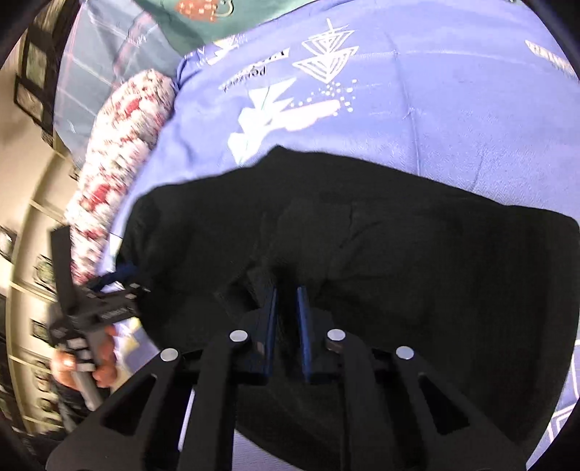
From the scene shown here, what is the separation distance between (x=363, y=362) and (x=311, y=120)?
0.237 m

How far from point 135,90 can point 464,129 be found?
2.475 feet

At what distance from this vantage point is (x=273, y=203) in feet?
0.614

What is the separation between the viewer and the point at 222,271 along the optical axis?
0.193 m

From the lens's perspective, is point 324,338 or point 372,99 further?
point 372,99

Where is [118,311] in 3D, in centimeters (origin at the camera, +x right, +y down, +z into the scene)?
(-15.0, 6.7, 14.9)

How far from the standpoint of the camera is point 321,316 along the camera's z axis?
9.2cm

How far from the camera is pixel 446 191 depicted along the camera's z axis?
11.9 centimetres

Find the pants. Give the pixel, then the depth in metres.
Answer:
(398,272), 0.120 metres

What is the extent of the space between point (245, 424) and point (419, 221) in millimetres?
186

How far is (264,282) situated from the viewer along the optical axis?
0.159 m

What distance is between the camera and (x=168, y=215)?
268mm

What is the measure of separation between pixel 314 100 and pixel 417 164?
0.520ft

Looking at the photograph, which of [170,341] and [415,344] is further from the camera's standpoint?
[170,341]

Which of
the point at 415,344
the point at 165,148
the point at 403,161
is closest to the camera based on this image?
the point at 415,344

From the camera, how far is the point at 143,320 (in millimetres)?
202

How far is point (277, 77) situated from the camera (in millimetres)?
289

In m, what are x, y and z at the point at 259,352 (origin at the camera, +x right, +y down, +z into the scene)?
(-0.010, 0.042, 0.073)
